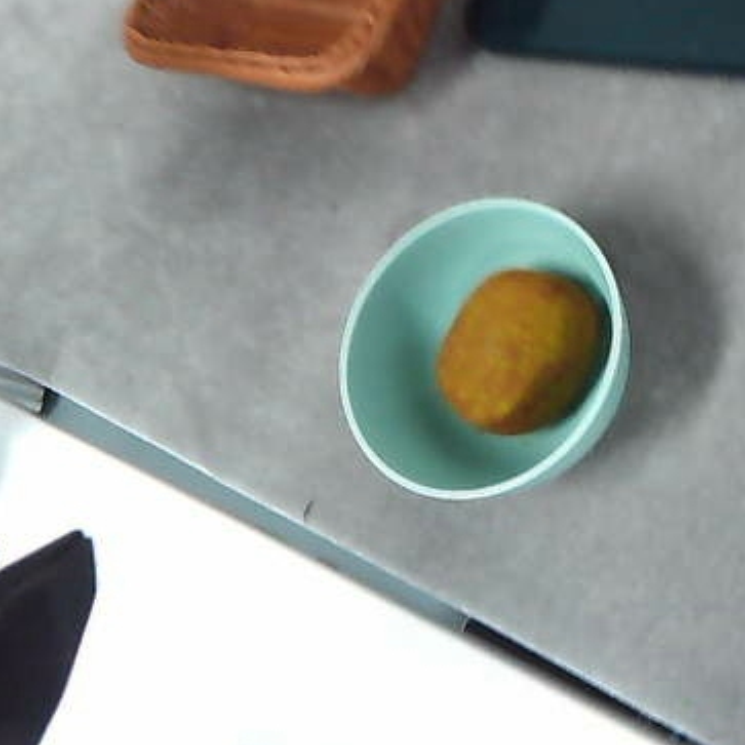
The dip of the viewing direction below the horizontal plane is 53 deg.
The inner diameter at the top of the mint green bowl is 11.2cm.
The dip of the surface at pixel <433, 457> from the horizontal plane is 67 deg.
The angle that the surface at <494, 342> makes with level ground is 4 deg.
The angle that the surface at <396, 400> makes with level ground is 66 deg.
